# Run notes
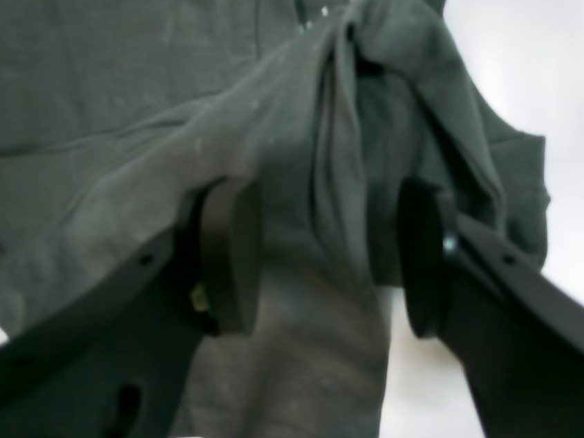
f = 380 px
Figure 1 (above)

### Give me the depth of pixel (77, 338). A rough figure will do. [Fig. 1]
6 centimetres

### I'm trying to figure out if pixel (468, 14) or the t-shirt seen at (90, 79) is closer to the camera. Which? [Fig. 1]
Pixel (468, 14)

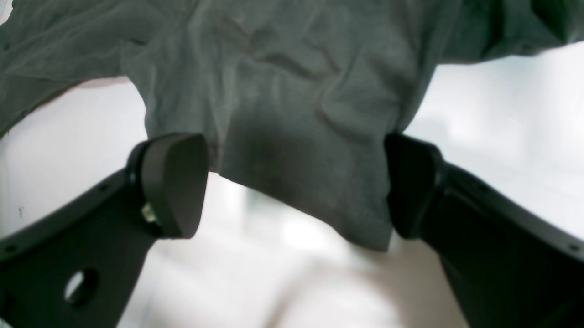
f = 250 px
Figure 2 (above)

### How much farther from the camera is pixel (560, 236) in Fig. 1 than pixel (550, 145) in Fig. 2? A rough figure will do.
3 centimetres

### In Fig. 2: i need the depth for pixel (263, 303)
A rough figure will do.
16 centimetres

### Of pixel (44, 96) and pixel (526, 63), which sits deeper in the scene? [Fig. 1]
Pixel (44, 96)

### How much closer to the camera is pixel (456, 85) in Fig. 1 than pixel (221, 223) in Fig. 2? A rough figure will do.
6 centimetres

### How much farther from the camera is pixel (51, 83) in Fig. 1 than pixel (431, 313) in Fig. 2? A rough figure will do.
5 centimetres

